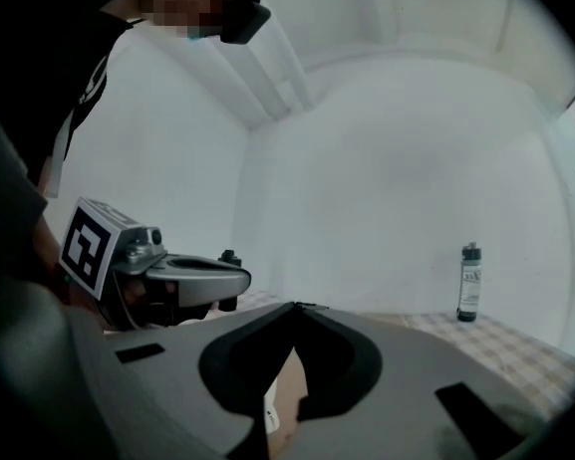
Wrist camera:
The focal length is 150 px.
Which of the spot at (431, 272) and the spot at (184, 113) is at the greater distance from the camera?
The spot at (184, 113).
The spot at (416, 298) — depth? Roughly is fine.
42 cm.
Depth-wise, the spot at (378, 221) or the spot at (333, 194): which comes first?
The spot at (378, 221).
